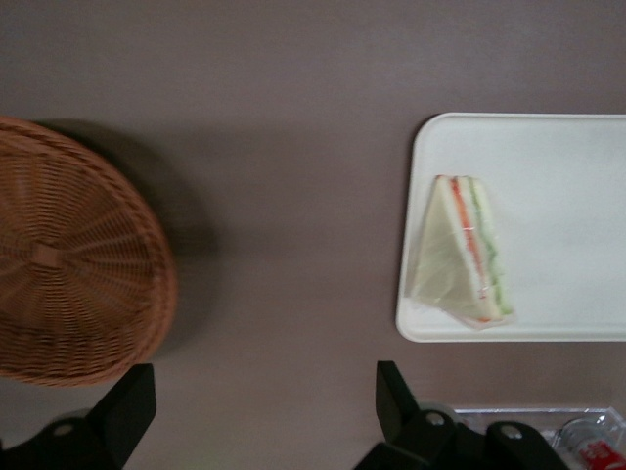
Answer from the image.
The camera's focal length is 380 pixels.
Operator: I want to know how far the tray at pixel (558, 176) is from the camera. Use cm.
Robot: approx. 39.5 centimeters
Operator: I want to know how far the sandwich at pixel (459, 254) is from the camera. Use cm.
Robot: approx. 41.9 centimeters
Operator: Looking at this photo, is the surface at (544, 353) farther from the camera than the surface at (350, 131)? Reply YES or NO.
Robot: YES
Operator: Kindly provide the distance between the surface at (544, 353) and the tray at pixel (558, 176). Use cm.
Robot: approx. 23.4 centimeters
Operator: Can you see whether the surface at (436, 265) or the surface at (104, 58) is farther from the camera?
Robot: the surface at (436, 265)
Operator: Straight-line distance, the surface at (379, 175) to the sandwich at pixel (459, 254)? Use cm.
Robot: approx. 12.6 centimeters
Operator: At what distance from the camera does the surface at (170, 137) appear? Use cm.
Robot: approx. 37.6 centimeters
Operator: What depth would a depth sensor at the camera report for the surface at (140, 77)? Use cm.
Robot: approx. 35.6 centimeters
